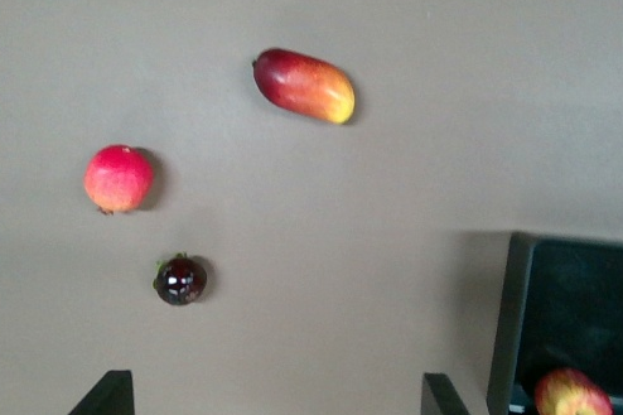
Query: What's the depth of the pinkish-red round fruit at [119, 177] in this frame? Measure in cm.
Result: 55.5
Query: How wide should I open the fingers to get around the dark round fruit at [180, 281]? Measure in cm.
Result: 5.9
Query: Please check if the pinkish-red round fruit at [119, 177]'s width goes beyond 10cm.
Result: No.
Query: Tell me the distance between the dark round fruit at [180, 281] and the red-and-yellow mango-like fruit at [304, 86]. Measure in cm.
Result: 26.9
